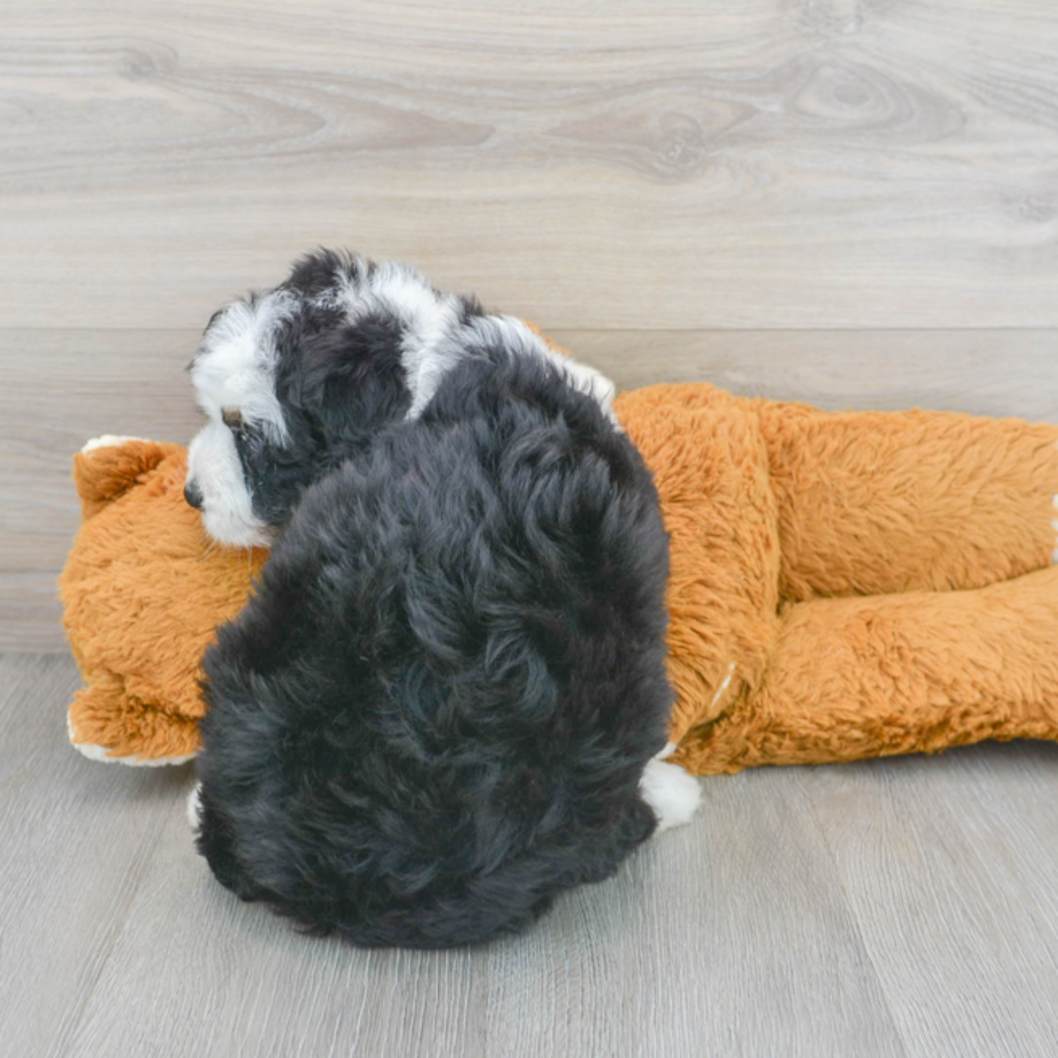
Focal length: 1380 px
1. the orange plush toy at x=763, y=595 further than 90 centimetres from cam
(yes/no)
No
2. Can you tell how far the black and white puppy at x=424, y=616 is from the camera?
45.8 centimetres
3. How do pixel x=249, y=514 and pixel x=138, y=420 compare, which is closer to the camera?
Pixel x=249, y=514
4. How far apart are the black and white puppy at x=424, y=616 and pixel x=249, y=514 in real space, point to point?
10.3 centimetres
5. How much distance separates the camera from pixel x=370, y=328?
50.3 centimetres
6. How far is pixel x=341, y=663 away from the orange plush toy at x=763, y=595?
20.0 centimetres
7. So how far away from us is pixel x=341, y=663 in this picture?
46.1 centimetres
